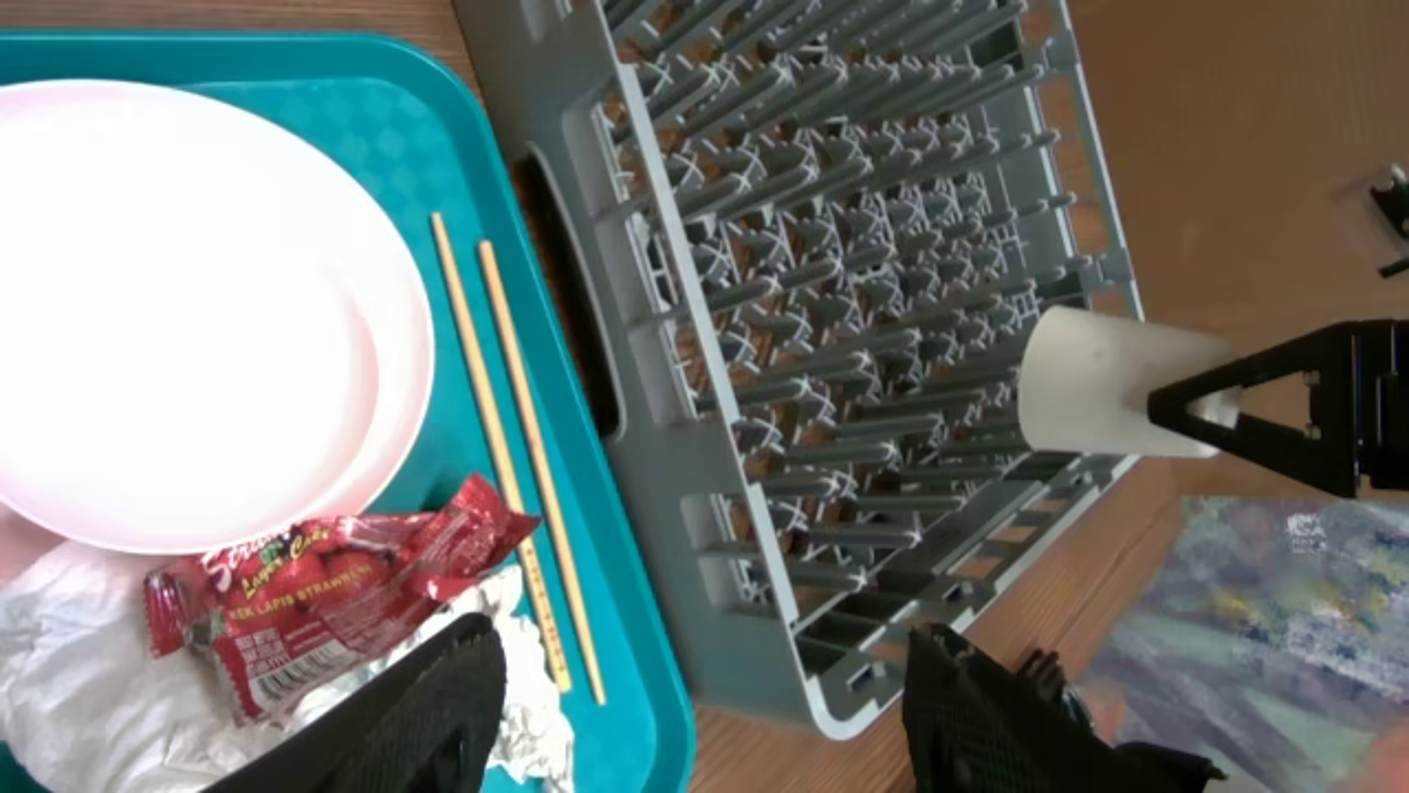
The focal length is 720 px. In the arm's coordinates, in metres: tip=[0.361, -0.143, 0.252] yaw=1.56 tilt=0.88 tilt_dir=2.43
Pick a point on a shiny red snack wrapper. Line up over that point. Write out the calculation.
Shiny red snack wrapper: at (296, 604)
Where the gripper would land: (335, 563)
Gap right in the image ~ -0.013 m
Gap up in the image ~ -0.013 m
Image right, in the arm's axes = (cos(yaw), sin(yaw)) = (cos(1.56), sin(1.56)) = (0.011, 1.000)
Image up, in the arm's axes = (-sin(yaw), cos(yaw)) = (-1.000, 0.011)
Move = gap right * image right + gap up * image up = -0.013 * (0.011, 1.000) + (-0.013) * (-1.000, 0.011) = (0.013, -0.013) m
New position = tip + move = (0.361, -0.143) + (0.013, -0.013) = (0.374, -0.156) m
Distance to move = sqrt(0.013**2 + (-0.013)**2) = 0.018 m
Lined up before moving (within 0.02 m)? 0.018 < 0.02, so yes
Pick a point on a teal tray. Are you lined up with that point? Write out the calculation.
Teal tray: at (355, 91)
Where the gripper would land: (335, 563)
Gap right in the image ~ -0.005 m (measured parallel to the ground, though from here the point appears right of the landing spot)
Gap up in the image ~ 0.210 m
Image right, in the arm's axes = (cos(yaw), sin(yaw)) = (cos(1.56), sin(1.56)) = (0.011, 1.000)
Image up, in the arm's axes = (-sin(yaw), cos(yaw)) = (-1.000, 0.011)
Move = gap right * image right + gap up * image up = -0.005 * (0.011, 1.000) + 0.210 * (-1.000, 0.011) = (-0.210, -0.003) m
New position = tip + move = (0.361, -0.143) + (-0.210, -0.003) = (0.151, -0.146) m
Distance to move = sqrt((-0.210)**2 + (-0.003)**2) = 0.210 m
Lined up (within 0.02 m)? 0.210 >= 0.02, so no
